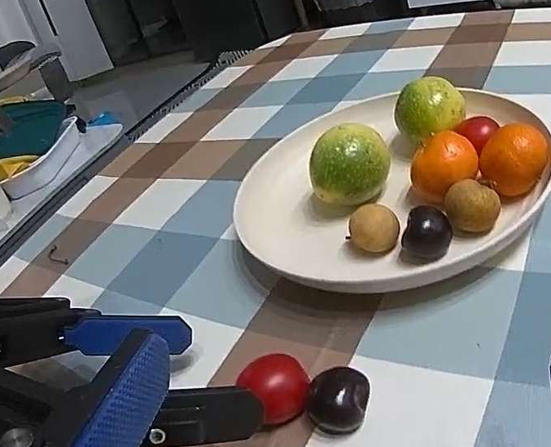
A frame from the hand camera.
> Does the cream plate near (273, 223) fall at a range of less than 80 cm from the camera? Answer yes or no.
Yes.
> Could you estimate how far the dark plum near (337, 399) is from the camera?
The camera is 18.9 cm from the dark plum near (337, 399).
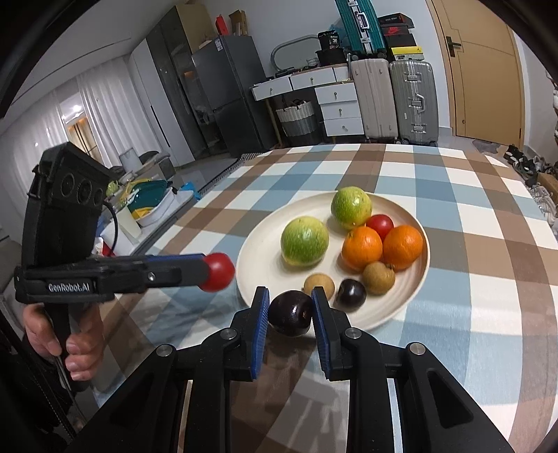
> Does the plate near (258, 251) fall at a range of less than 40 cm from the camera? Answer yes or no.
Yes.
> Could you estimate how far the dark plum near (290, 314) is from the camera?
The camera is 11.2 cm from the dark plum near (290, 314).
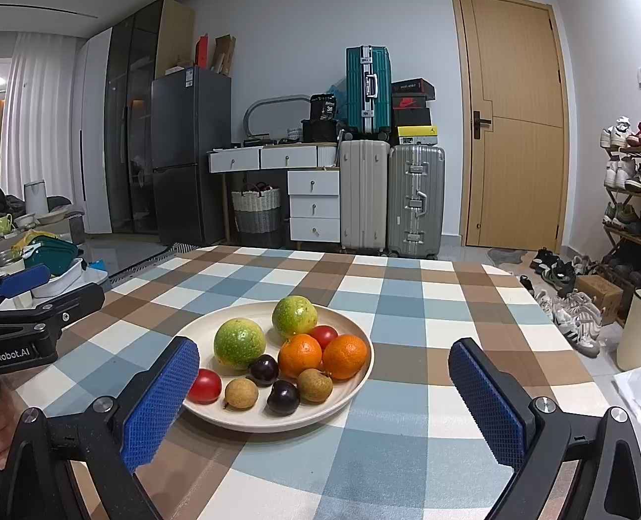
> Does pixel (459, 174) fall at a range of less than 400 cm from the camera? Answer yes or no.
Yes.
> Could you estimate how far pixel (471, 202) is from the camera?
The camera is 232.2 cm from pixel (471, 202).
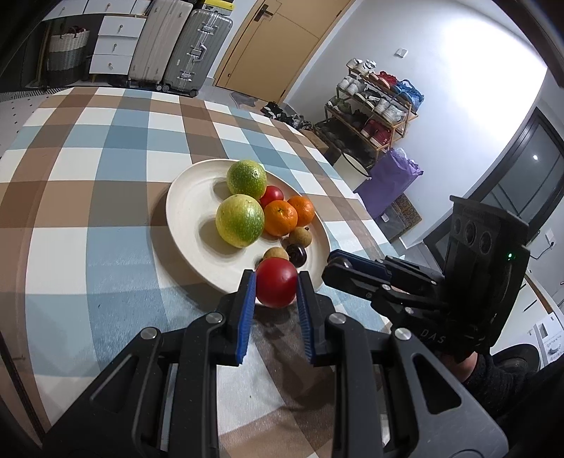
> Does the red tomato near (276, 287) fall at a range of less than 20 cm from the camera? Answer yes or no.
Yes.
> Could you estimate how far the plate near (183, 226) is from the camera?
The camera is 23.5 cm from the plate near (183, 226).
